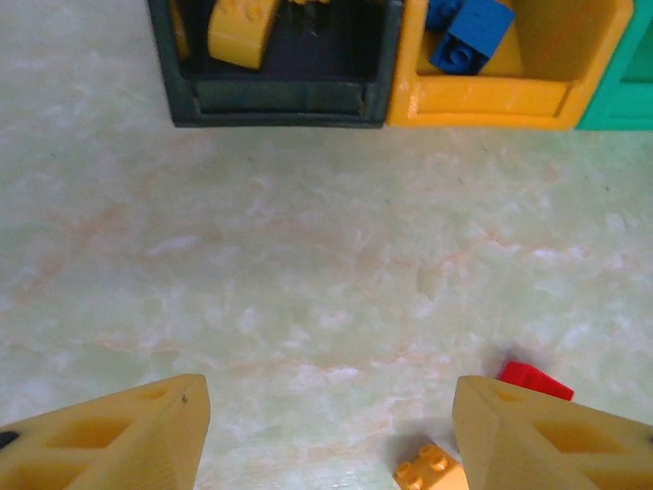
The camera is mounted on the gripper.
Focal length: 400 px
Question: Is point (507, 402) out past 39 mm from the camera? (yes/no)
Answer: Yes

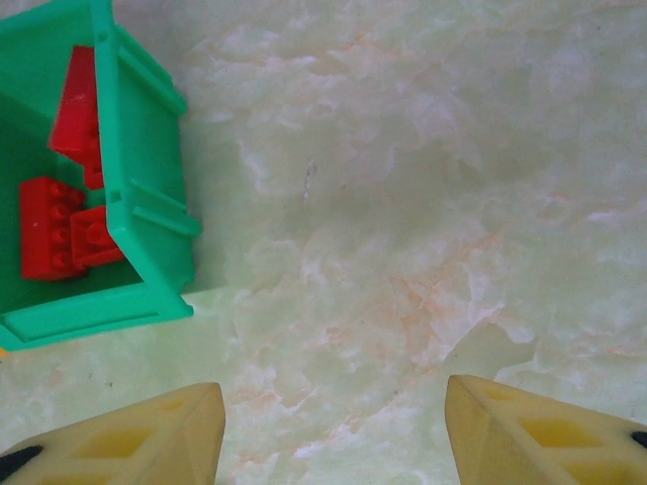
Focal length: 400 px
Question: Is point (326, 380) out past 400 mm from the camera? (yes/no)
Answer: No

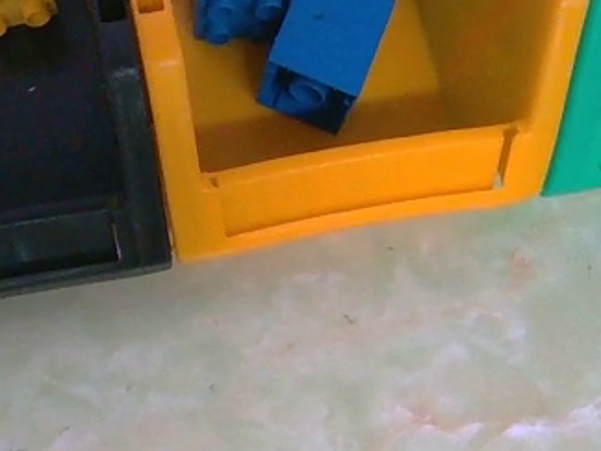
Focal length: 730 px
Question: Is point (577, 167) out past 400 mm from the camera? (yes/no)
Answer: No

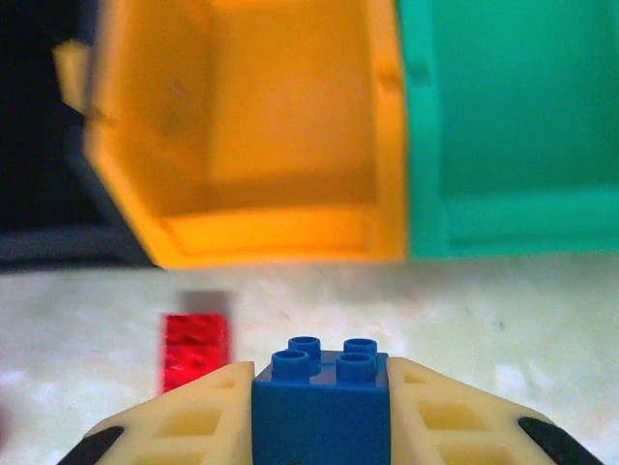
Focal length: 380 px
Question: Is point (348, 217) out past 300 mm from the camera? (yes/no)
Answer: No

